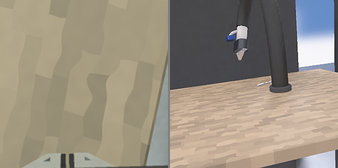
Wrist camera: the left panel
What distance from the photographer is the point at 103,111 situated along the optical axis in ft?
0.706

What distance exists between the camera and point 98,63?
0.215 metres

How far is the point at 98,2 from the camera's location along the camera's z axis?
214mm

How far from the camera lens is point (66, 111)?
219mm

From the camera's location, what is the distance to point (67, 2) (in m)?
0.218
